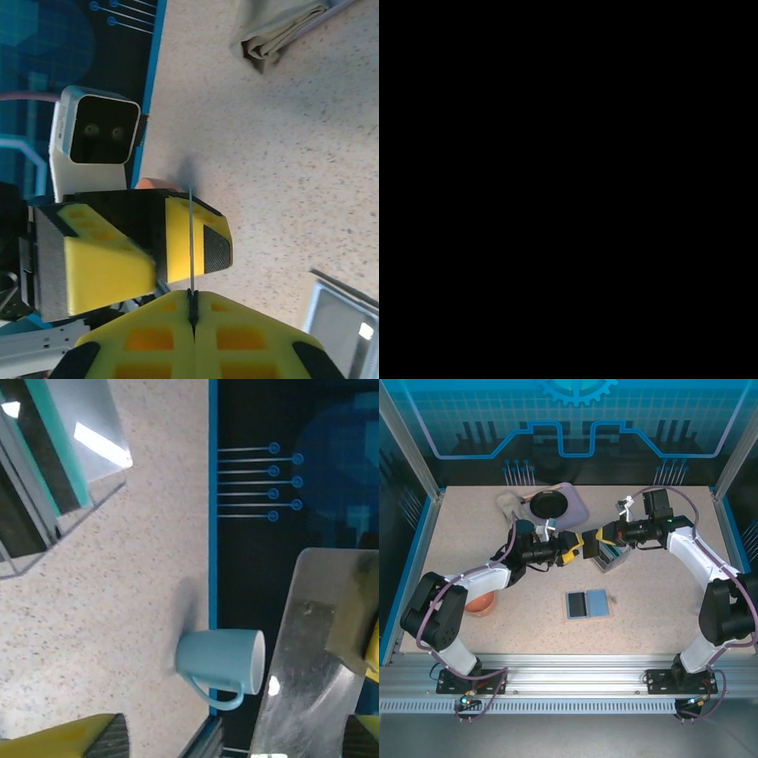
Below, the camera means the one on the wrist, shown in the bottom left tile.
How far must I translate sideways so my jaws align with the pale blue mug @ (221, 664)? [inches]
left by 0.7 inches
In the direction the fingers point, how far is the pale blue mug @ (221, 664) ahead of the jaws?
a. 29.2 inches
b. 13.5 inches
b
